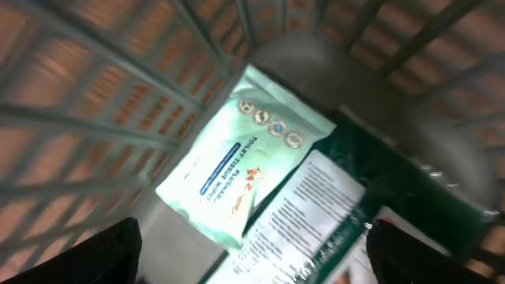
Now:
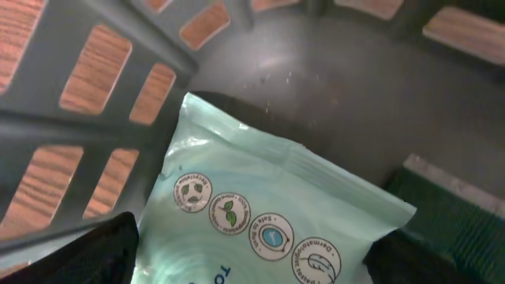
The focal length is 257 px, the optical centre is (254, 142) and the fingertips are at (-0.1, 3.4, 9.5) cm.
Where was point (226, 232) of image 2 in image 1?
[258, 123]
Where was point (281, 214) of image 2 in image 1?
[282, 120]
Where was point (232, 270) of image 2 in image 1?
[258, 139]
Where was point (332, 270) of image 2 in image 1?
[299, 142]
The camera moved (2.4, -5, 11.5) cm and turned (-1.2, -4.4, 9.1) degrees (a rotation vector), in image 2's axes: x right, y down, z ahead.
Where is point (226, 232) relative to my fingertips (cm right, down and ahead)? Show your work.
In image 1: (258, 123)
Lens distortion: small
Corrected for the turn = (258, 123) rotated by (1.2, 4.4, -9.1) degrees = (274, 116)
Parallax in y = 116 − 232 = -116 px
Pixels from centre = 116 − 142 = -26 px
Depth = (focal length × move down − pixels from centre × move ahead) ÷ parallax = (257 × (-5) − (-26) × 11.5) ÷ (-116) = (-1285 − (-299)) ÷ (-116) = -986 ÷ (-116) = 8.5 cm
Right of the camera = (x − centre x) × depth ÷ focal length = (226 − 254) × 8.5 ÷ 257 = -0.9 cm
Down from the camera = (y − centre y) × depth ÷ focal length = (232 − 142) × 8.5 ÷ 257 = 3.0 cm
Offset = (right, down, depth) − fingertips = (-0.9, 3.0, 8.5) − (-0.1, 3.4, 9.5) = (-0.8, -0.4, -1.0) cm
Would the fingertips close on that exact spot? yes
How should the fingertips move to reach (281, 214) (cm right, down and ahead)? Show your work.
In image 1: (282, 120)
Lens distortion: small
Corrected for the turn = (282, 120) rotated by (1.2, 4.4, -9.1) degrees = (298, 109)
Parallax in y = 109 − 214 = -105 px
Pixels from centre = 109 − 142 = -33 px
Depth = (focal length × move down − pixels from centre × move ahead) ÷ parallax = (257 × (-5) − (-33) × 11.5) ÷ (-105) = (-1285 − (-379.5)) ÷ (-105) = -905.5 ÷ (-105) = 8.6 cm
Right of the camera = (x − centre x) × depth ÷ focal length = (281 − 254) × 8.6 ÷ 257 = 0.9 cm
Down from the camera = (y − centre y) × depth ÷ focal length = (214 − 142) × 8.6 ÷ 257 = 2.4 cm
Offset = (right, down, depth) − fingertips = (0.9, 2.4, 8.6) − (-0.1, 3.4, 9.5) = (1.0, -1.0, -0.9) cm
Would the fingertips close on that exact spot? maybe
